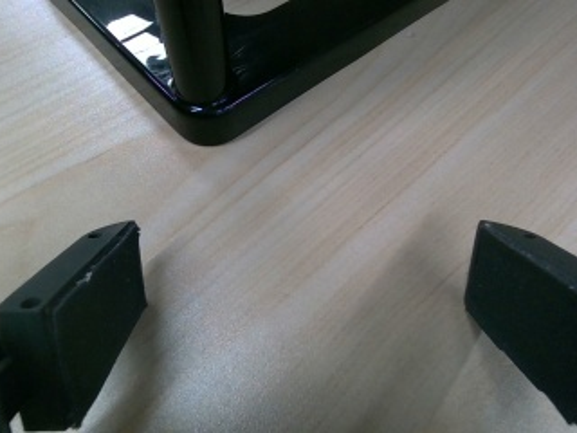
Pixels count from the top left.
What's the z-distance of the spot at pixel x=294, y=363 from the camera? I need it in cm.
Approximately 9.5 centimeters.
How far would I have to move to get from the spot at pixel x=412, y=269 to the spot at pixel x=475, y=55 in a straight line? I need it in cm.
Just about 9.3 centimeters.
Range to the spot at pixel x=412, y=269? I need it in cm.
About 10.8 centimeters from the camera.
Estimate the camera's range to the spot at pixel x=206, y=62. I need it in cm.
10.4 centimeters or so.
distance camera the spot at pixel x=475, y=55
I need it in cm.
Roughly 15.0 centimeters.
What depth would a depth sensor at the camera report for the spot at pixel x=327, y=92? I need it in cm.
Depth: 13.7 centimeters.
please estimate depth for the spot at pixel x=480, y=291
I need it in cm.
The camera is 8.6 centimeters from the spot at pixel x=480, y=291.
